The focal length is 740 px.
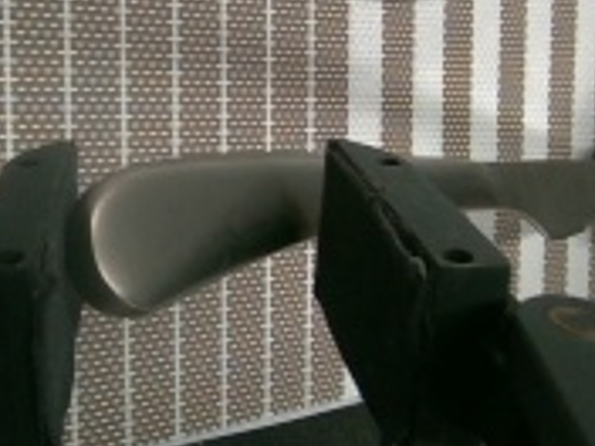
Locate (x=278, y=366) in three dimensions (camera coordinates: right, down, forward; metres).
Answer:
(-0.006, 0.036, 0.191)

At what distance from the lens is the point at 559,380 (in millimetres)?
68

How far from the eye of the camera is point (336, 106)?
0.192 metres

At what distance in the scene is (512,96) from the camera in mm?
232

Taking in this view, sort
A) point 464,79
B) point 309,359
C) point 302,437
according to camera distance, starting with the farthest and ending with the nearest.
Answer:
point 302,437 → point 464,79 → point 309,359

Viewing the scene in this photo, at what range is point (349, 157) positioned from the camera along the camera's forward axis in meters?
0.100

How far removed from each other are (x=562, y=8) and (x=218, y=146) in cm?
12.9

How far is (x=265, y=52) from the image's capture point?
17.6cm

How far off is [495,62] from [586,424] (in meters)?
0.177

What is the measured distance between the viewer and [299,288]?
0.631 ft

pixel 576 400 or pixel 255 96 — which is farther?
pixel 255 96

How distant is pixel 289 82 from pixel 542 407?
0.409ft

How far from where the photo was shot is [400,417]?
82 millimetres

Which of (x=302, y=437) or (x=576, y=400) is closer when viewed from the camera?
(x=576, y=400)

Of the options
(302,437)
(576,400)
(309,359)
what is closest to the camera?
(576,400)

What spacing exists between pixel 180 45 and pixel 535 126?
0.125 metres

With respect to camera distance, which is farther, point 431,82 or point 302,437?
point 302,437

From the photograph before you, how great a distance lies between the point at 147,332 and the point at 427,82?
0.103 metres

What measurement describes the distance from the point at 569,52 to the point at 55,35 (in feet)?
0.550

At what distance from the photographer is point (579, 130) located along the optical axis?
9.99 inches

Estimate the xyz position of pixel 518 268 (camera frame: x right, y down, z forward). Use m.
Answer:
(0.065, 0.013, 0.244)

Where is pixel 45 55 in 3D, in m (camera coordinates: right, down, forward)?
(-0.051, -0.034, 0.142)

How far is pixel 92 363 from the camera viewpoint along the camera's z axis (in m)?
0.159
